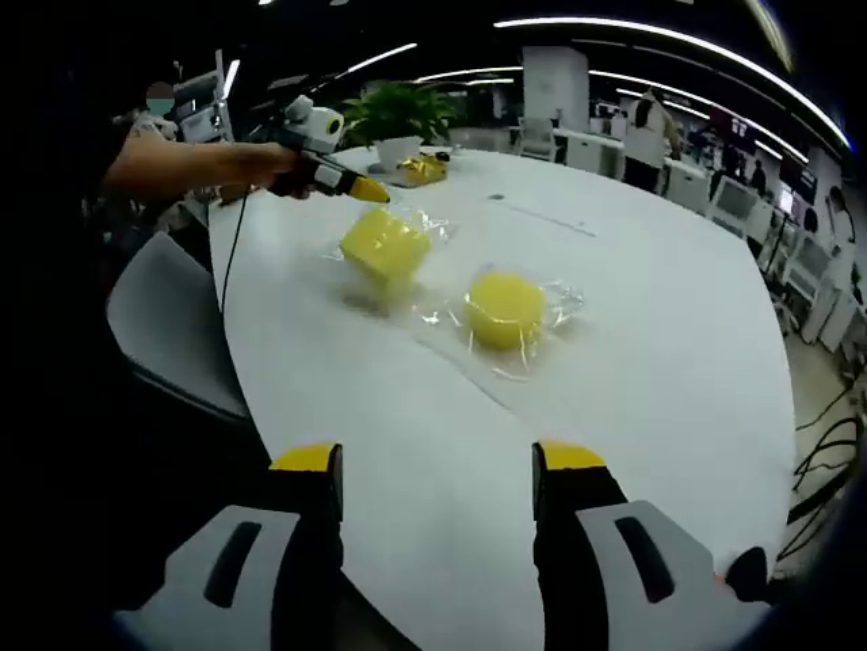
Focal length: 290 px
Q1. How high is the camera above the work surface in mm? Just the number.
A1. 208

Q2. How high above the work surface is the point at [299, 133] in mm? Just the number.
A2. 211

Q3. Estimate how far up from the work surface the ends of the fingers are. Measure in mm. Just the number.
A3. 80

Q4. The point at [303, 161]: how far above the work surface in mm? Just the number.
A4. 173

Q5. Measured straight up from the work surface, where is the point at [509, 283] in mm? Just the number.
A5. 41

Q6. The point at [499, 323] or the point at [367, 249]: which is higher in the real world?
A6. point at [367, 249]

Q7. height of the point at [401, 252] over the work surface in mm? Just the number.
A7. 52

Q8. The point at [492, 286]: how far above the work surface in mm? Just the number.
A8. 40

